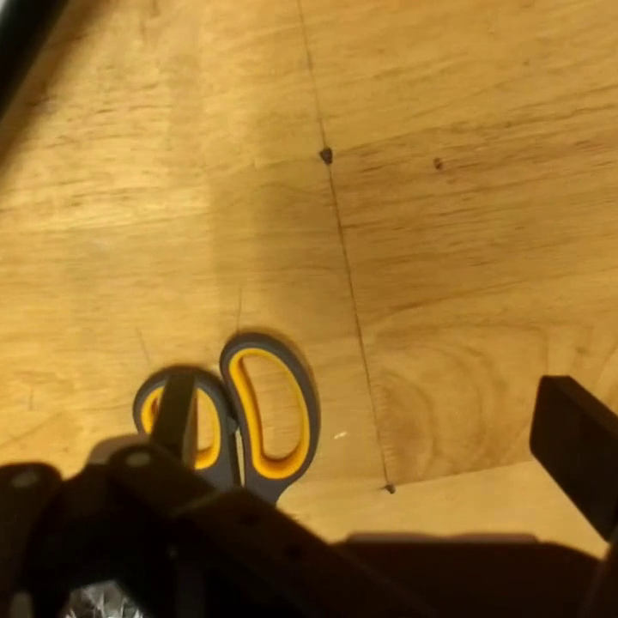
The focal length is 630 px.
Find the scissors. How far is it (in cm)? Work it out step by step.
Location: (268, 473)
Edge pixels: (182, 365), (312, 461)
Span in the image = sqrt((312 - 182)^2 + (461 - 365)^2) = 162 px
Real span: about 6.9 cm
Depth = focal length * real span / span in the image = 630 * 6.9 / 162 = 26.8 cm
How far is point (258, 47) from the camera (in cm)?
22.6
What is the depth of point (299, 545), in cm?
8.6
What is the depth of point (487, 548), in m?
0.10
